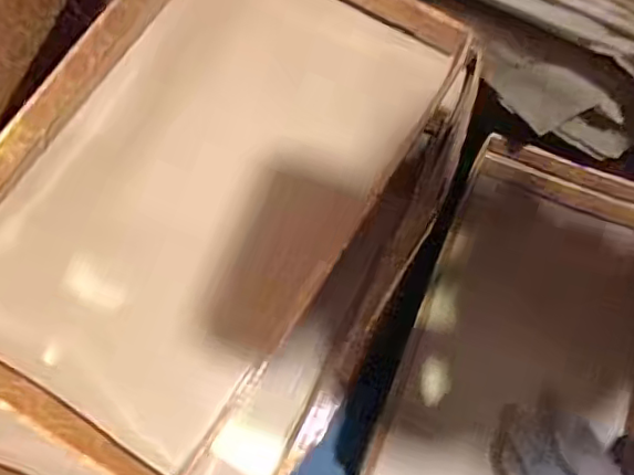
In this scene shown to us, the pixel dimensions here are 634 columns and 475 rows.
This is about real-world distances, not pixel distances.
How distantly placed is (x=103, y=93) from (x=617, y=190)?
46.3 cm

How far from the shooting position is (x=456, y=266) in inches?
23.93

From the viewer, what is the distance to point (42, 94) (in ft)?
1.39

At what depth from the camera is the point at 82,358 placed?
1.319 ft

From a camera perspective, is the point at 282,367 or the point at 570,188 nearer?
the point at 282,367

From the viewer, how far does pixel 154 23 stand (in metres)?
0.45

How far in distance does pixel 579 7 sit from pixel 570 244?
27.7cm

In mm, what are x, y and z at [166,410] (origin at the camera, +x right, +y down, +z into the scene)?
(-85, 101, 401)

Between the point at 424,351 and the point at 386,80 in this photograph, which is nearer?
the point at 386,80

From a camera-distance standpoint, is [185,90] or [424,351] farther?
[424,351]

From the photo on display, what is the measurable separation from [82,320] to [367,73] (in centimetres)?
24.0

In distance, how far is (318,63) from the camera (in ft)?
1.48

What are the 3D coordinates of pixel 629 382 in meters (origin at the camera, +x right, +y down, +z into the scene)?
(0.287, 0.133, 0.567)

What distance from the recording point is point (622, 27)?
39.4 centimetres

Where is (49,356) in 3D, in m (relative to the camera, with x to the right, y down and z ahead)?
(-0.152, 0.068, 0.405)

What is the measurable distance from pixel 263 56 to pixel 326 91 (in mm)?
49

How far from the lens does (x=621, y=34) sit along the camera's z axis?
0.40m

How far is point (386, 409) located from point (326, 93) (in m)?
0.28

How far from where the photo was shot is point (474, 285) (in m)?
0.61

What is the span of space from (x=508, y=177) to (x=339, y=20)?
256 millimetres

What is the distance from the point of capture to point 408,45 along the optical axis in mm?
437
